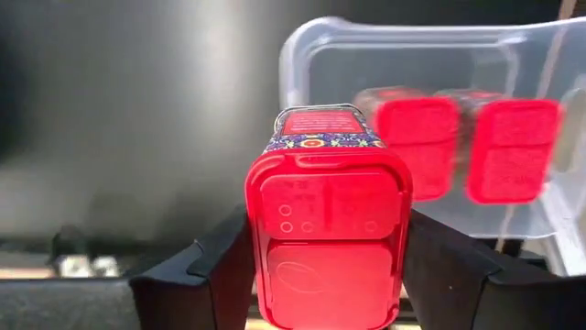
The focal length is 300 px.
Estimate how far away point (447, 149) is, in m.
0.18
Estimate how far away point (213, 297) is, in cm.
6.2
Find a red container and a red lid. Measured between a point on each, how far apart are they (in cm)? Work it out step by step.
Red container: at (328, 180), depth ≈ 8.2 cm
Red lid: at (517, 123), depth ≈ 17.6 cm
Gap across the image ≈ 12.8 cm
Depth gap = 17.6 - 8.2 = 9.4 cm
Distance = sqrt(gap across the image^2 + depth gap^2) = sqrt(12.8^2 + 9.4^2) = 15.9 cm
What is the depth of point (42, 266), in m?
0.32
